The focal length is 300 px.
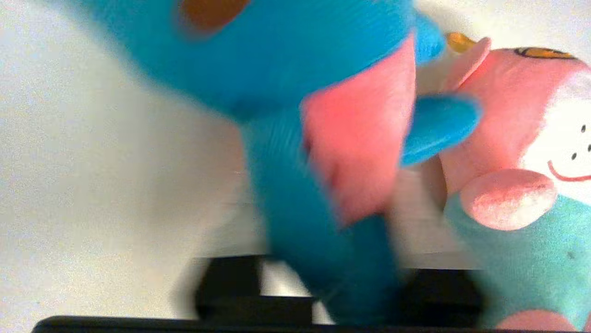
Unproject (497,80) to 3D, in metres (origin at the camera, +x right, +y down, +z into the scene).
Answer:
(0.107, -0.047, 0.156)

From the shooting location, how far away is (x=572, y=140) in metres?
0.142

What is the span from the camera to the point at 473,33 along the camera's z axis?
10.42 inches

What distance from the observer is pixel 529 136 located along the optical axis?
14.1 cm

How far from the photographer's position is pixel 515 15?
280mm

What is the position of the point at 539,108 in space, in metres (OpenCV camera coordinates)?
(0.117, -0.029, 0.142)

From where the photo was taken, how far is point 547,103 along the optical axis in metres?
0.141

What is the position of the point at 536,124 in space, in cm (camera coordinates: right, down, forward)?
(11.5, -2.2, 14.1)

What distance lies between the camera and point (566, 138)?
0.142 m

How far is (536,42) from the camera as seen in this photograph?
284 millimetres

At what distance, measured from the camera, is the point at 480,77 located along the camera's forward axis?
0.163 metres

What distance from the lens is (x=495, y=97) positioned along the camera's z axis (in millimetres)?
152
